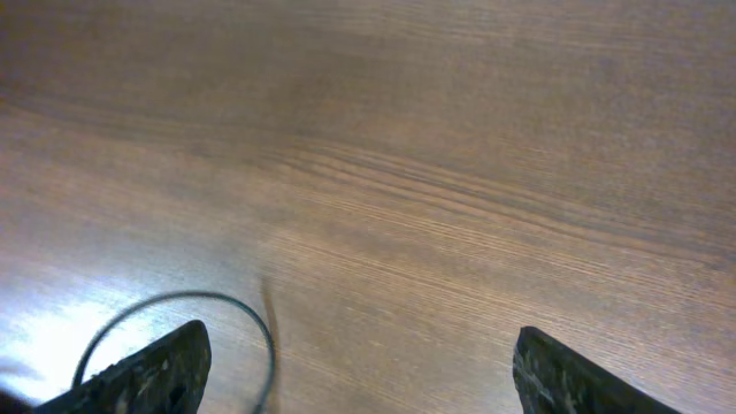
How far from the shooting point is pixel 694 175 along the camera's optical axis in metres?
0.30

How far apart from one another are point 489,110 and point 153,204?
14.52 inches

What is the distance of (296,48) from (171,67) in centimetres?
16.2

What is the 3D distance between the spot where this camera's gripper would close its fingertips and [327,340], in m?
0.26

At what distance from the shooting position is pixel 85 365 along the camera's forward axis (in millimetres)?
391

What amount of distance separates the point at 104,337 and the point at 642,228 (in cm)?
52.6

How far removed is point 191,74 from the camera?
44.1 cm

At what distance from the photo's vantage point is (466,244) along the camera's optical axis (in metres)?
0.33

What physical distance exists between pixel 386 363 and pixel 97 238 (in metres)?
0.35

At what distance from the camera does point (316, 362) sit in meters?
0.34

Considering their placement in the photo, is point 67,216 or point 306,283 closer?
point 306,283

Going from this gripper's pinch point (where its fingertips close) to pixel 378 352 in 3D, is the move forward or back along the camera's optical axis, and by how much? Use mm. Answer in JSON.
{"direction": "forward", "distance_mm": 233}

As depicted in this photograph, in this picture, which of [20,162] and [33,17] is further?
[33,17]

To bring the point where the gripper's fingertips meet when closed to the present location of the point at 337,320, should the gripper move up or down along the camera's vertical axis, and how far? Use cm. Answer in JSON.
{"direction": "down", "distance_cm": 6.9}

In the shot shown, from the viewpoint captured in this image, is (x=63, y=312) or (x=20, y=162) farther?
(x=20, y=162)

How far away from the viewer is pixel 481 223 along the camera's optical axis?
0.33 m

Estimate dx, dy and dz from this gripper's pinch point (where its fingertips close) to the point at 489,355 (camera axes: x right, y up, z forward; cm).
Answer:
(10.3, -8.9, 21.3)

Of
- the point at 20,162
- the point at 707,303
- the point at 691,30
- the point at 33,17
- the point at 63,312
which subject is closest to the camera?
the point at 707,303

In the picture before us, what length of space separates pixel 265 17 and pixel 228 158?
17.4cm

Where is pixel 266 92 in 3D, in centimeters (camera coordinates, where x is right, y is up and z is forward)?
(-10.9, 12.6, 41.1)

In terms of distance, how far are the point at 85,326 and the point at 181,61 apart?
0.32 m

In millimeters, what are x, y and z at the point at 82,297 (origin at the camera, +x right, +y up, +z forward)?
(-313, -100, 409)

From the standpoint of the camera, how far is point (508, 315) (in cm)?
31.0

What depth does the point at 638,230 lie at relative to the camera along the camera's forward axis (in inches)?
11.88

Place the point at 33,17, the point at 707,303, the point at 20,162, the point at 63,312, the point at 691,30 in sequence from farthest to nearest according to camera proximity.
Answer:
the point at 33,17, the point at 20,162, the point at 63,312, the point at 691,30, the point at 707,303

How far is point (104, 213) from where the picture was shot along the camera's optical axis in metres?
0.43

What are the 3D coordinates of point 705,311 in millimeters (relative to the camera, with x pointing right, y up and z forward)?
(259, -79, 281)
